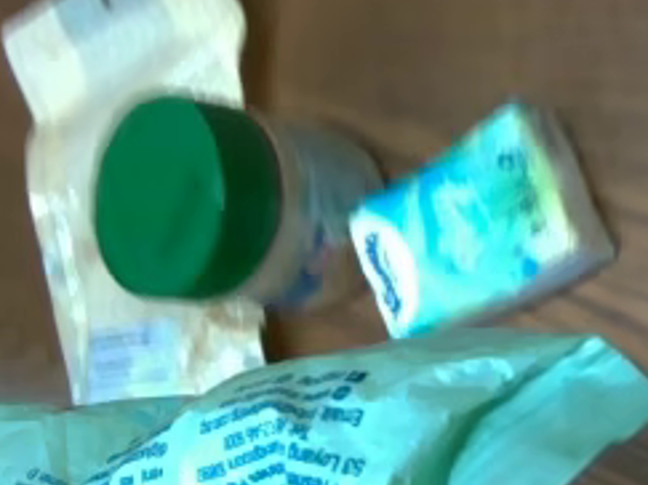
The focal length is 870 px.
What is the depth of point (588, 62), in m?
0.269
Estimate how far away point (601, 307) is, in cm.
26.9
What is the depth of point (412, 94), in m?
0.312
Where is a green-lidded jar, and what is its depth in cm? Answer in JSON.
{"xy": [233, 187], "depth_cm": 25.7}
